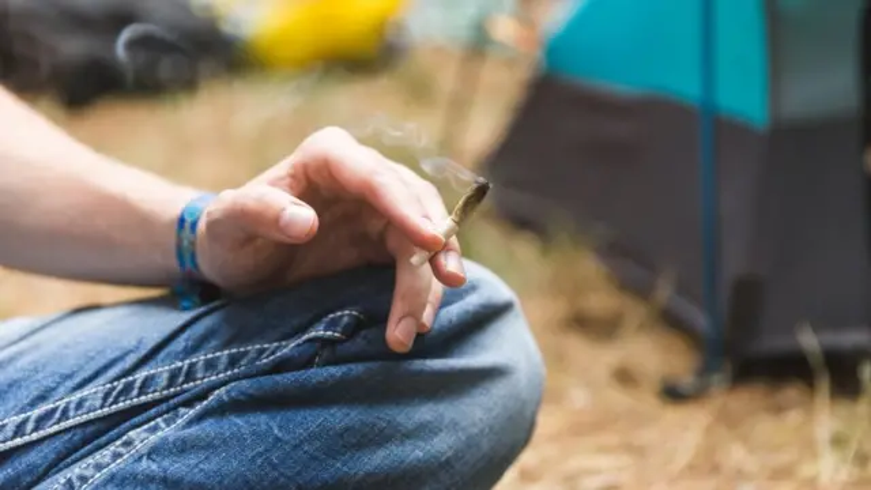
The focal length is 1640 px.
- What's the range from the camera to the blue beaded bracelet? Roughly is fine. Answer in a sentence.
- The blue beaded bracelet sits about 89 cm away.
- distance camera the hand-rolled cigarette
Roughly is fine. Tell me briefly.
- 80 cm.
- Tell me how far into the scene point 353,164 sits, measured from the camera. Roughly is fine. Answer in a sentence.
- I'd estimate 82 cm.
- What is the depth value of point 256,248? Roughly is fine. Tell me briefly.
- 86 cm from the camera.
- How far away from the viewer does point 157,388 sit? Roughly is fine. Answer in a sentence.
- The depth is 82 cm.
- Depth estimate for point 381,283, please. Roughly is fine. Tell me briefly.
- About 87 cm.
- what's the real distance the hand-rolled cigarette at pixel 456,218 to the blue beaded bracelet at pixel 188,253
Roughly is fine. Answer in a sentence.
- It's about 17 cm.
